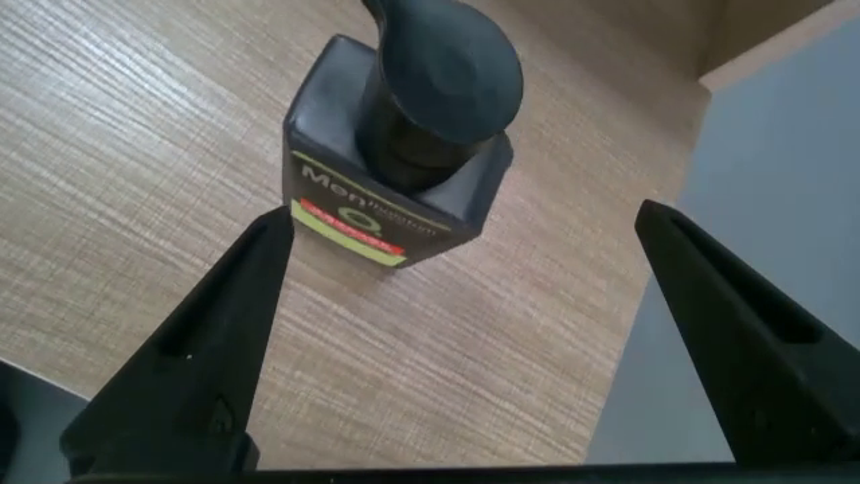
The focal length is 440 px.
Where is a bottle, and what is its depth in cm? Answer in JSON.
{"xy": [398, 152], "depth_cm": 9.9}
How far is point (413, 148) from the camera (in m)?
0.09
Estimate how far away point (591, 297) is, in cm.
24.4
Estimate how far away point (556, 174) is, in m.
0.25
